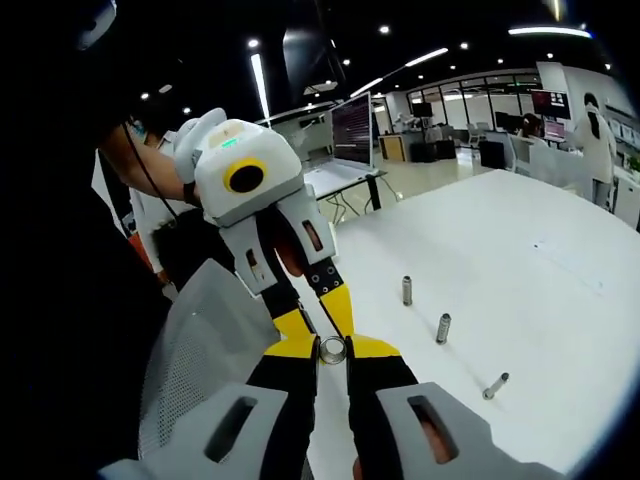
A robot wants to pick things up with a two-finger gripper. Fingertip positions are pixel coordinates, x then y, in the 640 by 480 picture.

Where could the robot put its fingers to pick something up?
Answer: [[396, 293], [417, 292]]

